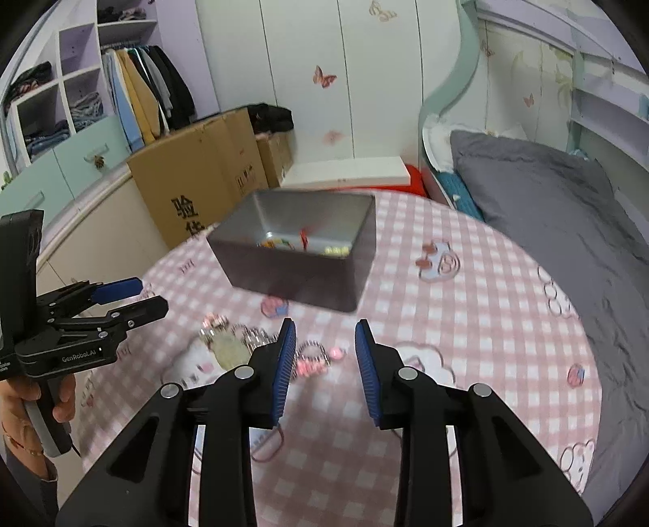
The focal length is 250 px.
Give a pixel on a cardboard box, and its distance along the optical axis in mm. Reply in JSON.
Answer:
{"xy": [203, 177], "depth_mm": 743}

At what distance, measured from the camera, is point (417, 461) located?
43 mm

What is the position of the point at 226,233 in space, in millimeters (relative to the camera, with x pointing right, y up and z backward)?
(-100, 31, -246)

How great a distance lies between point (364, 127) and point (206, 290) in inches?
50.27

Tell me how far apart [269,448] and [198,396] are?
4.41 inches

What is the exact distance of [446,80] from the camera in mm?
923

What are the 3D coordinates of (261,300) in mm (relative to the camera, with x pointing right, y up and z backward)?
(-61, -36, -241)

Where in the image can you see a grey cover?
(548,195)

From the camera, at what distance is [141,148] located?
31.16 inches

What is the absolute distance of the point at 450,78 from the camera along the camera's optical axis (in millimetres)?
905

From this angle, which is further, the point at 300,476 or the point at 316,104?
the point at 316,104

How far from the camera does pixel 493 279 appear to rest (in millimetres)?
214

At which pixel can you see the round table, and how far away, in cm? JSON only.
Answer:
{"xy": [479, 324], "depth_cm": 18.2}

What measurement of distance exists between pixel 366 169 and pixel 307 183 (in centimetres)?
30.5

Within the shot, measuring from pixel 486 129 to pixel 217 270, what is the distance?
1.527m

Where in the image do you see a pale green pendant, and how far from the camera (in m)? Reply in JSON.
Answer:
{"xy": [228, 349], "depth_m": 0.193}

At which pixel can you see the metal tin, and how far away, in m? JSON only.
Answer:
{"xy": [296, 259], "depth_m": 0.189}

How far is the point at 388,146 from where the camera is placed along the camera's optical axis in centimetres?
126.9

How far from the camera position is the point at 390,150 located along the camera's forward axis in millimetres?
1286

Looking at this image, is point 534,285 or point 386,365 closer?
point 386,365

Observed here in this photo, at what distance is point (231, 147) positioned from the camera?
0.763 meters

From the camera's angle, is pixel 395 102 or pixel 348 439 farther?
pixel 395 102
